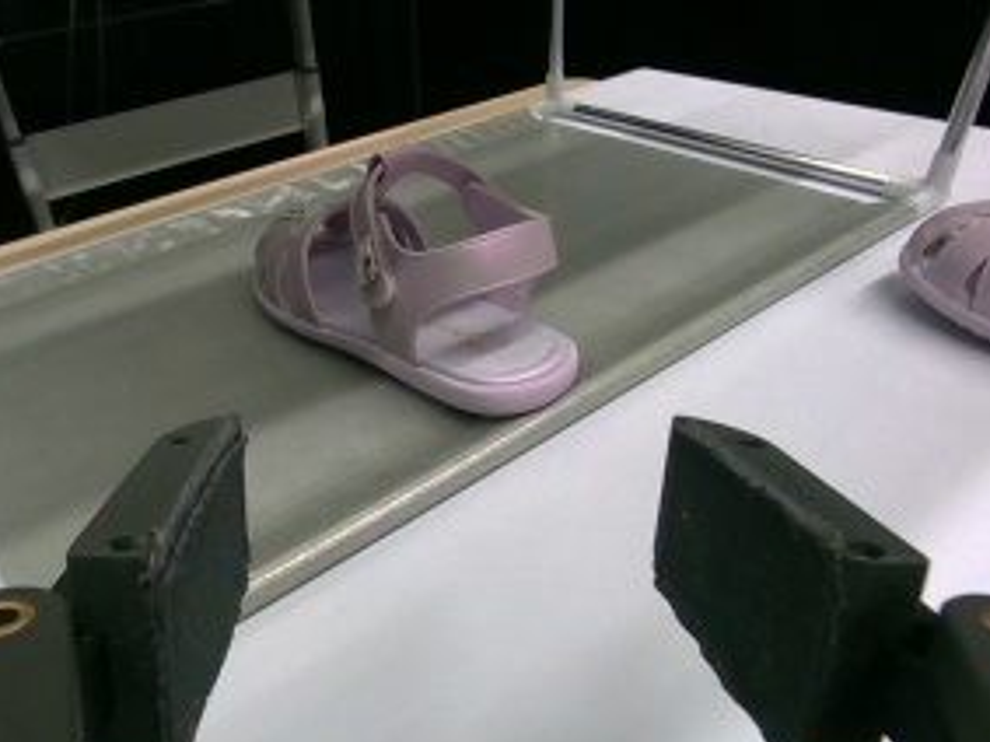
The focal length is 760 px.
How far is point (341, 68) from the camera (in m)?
2.011
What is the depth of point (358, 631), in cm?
20.1
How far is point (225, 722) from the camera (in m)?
0.182
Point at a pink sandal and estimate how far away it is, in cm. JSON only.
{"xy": [400, 302], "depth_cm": 25.4}
